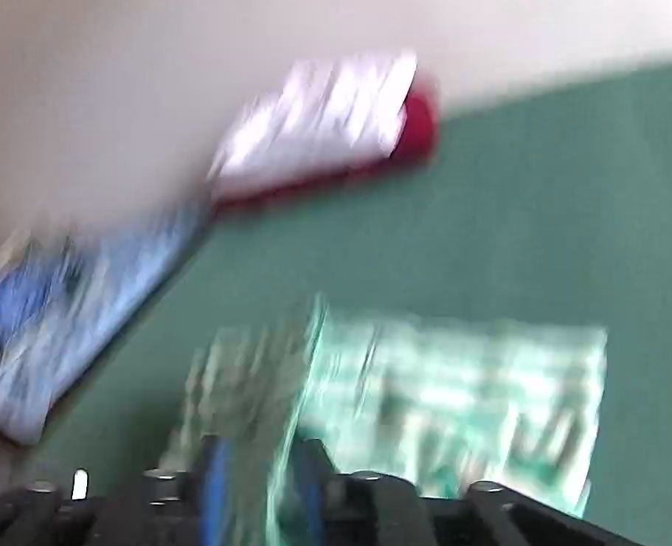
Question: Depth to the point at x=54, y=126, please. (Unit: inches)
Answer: 33.3

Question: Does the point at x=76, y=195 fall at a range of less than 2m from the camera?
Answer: Yes.

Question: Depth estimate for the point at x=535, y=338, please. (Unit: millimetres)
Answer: 276

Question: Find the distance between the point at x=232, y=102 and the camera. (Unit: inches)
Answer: 29.2

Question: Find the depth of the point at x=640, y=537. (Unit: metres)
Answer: 0.175

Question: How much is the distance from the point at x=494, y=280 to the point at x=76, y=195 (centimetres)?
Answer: 86.9

